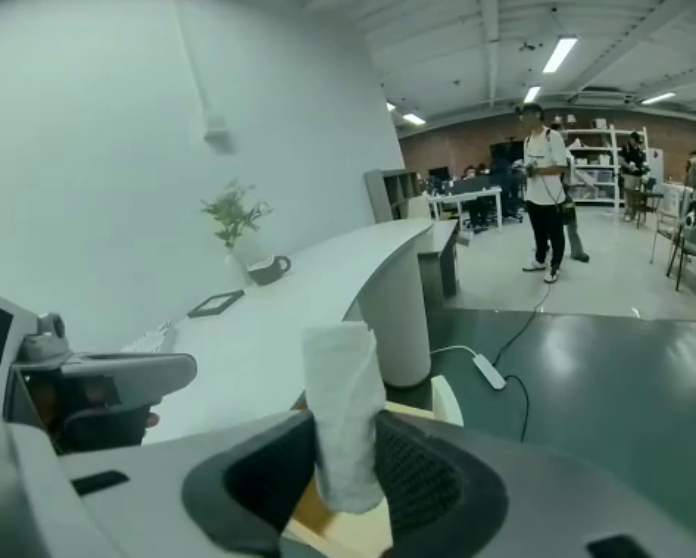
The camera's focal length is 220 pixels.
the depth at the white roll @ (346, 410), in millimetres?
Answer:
Somewhere near 95 millimetres.
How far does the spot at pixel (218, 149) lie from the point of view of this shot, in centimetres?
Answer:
That's 69.9 centimetres.
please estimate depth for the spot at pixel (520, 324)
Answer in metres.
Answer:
Approximately 1.145 metres.
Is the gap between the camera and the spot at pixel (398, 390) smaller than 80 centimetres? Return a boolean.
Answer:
false
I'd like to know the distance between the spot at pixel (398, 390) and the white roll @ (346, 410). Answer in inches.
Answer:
About 42.0 inches apart.
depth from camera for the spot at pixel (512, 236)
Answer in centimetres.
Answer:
I'd say 304.6 centimetres.
